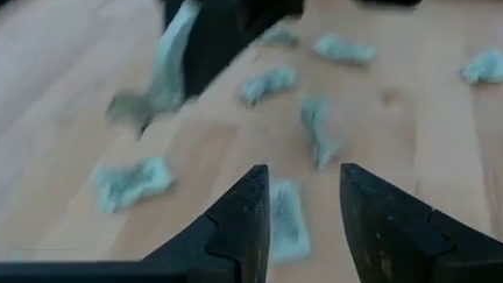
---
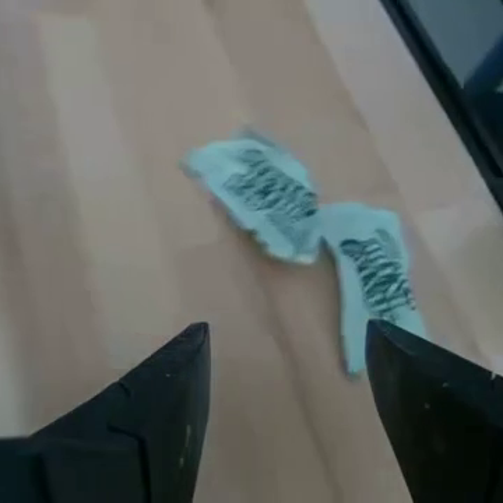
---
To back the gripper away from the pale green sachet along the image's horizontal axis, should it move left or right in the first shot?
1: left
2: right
2
